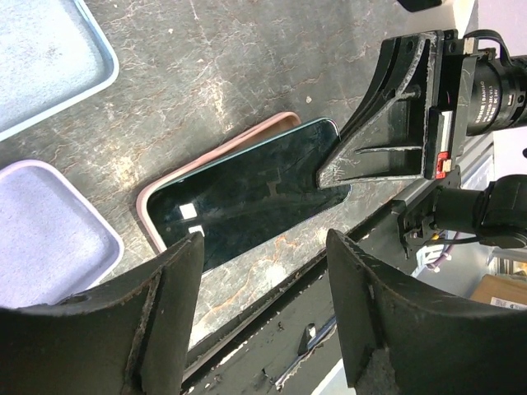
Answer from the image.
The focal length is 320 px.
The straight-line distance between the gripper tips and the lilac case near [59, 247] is 11.7 cm.
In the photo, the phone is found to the left of the gripper.
